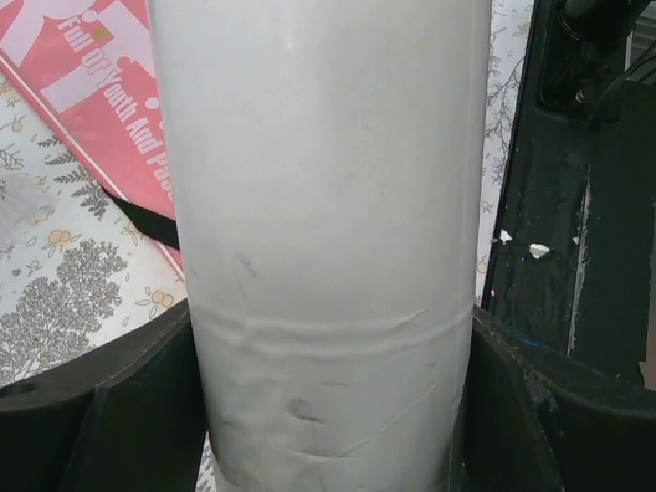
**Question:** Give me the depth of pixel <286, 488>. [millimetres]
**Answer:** 97 mm.

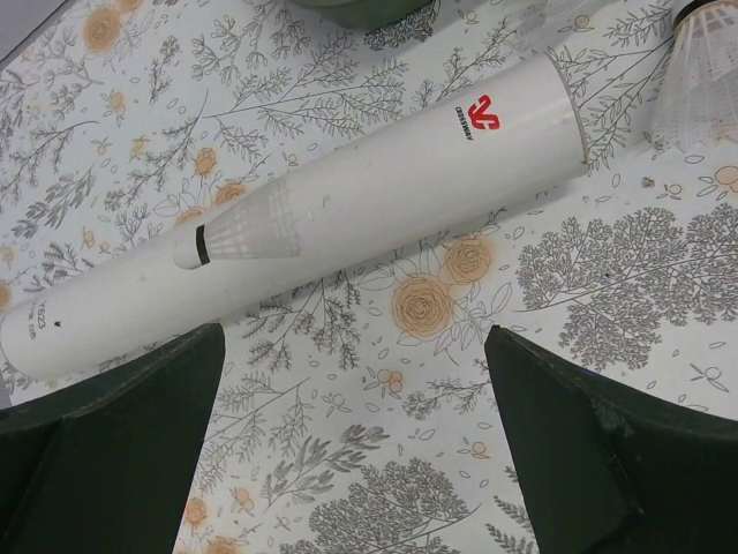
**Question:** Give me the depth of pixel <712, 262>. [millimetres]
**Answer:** 238 mm.

